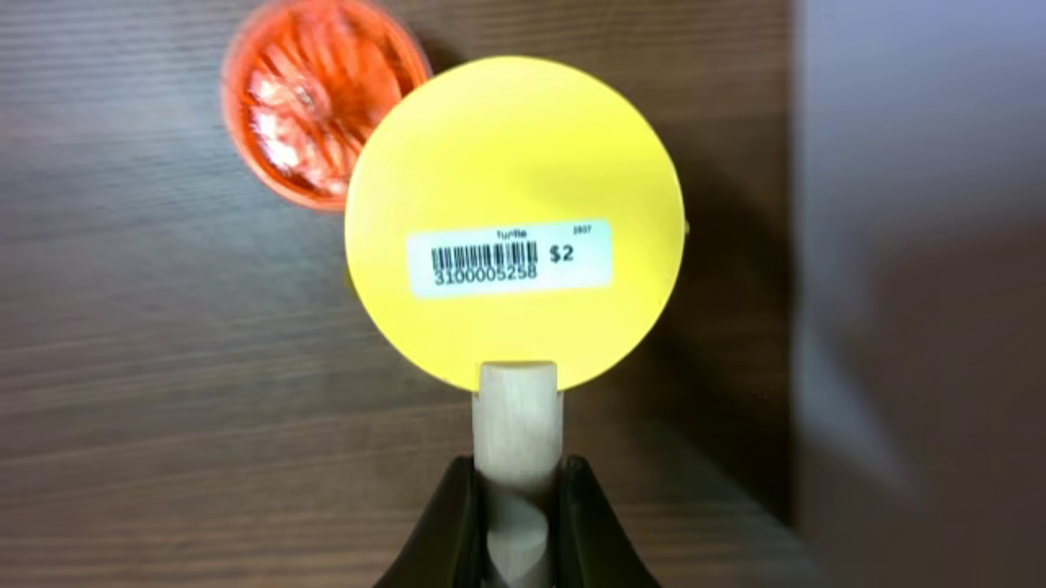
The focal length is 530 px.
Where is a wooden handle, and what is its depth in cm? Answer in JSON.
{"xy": [517, 402], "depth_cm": 8.1}
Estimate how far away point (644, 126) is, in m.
0.07
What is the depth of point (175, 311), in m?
0.16
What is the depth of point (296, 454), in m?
0.17
